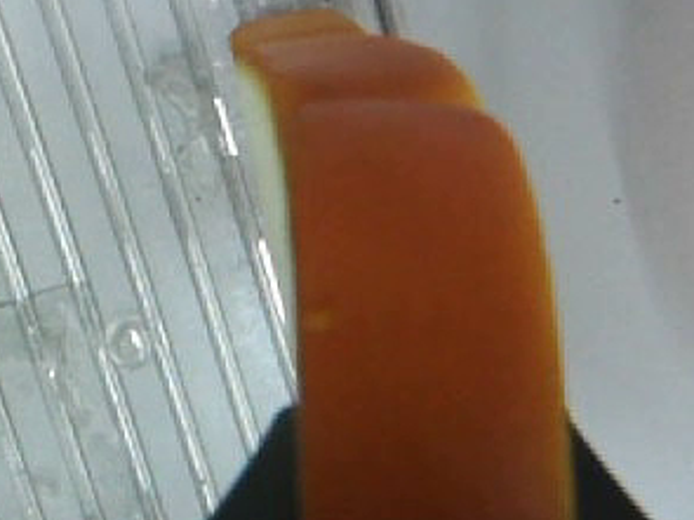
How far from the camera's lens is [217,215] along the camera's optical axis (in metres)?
0.211

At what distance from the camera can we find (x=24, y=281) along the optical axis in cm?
21.7

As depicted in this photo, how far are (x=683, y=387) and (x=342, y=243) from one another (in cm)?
14.7

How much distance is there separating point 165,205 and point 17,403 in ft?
0.154

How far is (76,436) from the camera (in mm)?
223

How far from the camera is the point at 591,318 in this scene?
8.32 inches

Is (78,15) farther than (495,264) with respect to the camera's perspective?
Yes

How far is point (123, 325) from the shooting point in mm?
217

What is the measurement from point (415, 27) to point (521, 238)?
0.124 meters

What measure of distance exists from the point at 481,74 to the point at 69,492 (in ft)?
0.360

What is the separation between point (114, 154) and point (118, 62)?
16 mm

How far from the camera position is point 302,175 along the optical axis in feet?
0.282

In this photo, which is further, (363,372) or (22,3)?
(22,3)

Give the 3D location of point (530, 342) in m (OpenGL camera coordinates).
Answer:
(0.013, -0.006, -0.081)

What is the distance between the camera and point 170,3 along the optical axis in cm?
20.3

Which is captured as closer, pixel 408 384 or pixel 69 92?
pixel 408 384

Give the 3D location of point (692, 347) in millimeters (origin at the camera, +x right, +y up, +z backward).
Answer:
(63, -16, -211)

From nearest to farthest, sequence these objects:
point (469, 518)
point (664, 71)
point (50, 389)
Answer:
1. point (469, 518)
2. point (664, 71)
3. point (50, 389)

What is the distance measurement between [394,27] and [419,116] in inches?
4.47

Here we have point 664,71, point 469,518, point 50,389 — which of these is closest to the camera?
point 469,518

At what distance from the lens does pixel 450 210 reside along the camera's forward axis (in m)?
0.084

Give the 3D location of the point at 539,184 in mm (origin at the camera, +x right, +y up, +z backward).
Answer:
(35, 13, -206)

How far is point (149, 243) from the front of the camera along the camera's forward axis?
0.213 m
